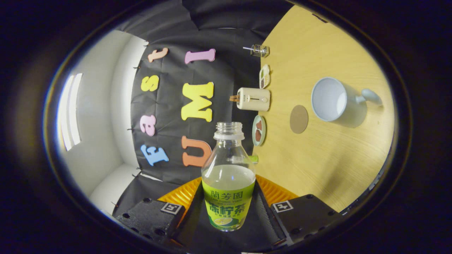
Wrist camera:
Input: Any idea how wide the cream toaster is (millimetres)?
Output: Close to 166 millimetres.
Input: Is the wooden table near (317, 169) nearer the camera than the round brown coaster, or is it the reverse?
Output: It's the wooden table.
